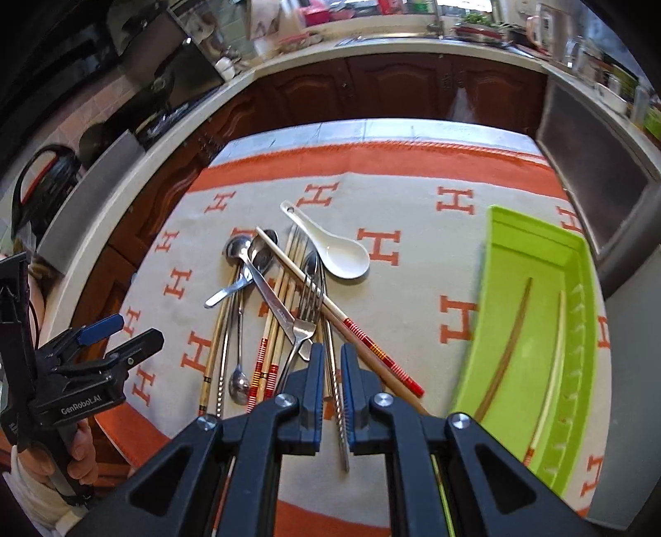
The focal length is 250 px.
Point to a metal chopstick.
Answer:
(340, 430)

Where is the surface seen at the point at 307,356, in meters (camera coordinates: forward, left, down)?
(0.214, 0.021, 0.063)

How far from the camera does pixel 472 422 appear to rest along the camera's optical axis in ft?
0.199

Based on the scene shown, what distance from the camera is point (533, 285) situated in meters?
0.189

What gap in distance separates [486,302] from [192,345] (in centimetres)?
30.5

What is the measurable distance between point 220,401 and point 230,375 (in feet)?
0.095

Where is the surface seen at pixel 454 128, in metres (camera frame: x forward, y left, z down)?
(0.348, -0.218, -0.278)

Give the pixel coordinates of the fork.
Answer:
(307,305)

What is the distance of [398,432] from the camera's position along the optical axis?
2.40 inches

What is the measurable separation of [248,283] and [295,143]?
0.301 meters

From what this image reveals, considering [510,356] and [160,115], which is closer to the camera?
[510,356]

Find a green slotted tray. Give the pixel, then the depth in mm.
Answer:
[533, 231], 182 mm

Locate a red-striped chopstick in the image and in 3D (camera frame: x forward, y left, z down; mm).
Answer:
(372, 347), at (199, -33, 51)

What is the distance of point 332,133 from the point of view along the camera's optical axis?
0.406 metres

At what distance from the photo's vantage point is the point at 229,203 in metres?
0.361

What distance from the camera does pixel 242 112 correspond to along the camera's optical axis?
27.50 inches

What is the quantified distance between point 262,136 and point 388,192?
0.361 meters

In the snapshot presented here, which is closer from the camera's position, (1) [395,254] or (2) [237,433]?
(2) [237,433]

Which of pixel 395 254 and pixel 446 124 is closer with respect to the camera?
pixel 395 254

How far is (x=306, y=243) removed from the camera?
0.277 metres

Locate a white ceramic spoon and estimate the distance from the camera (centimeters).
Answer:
(342, 256), 25.1 centimeters

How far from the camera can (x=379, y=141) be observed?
354mm
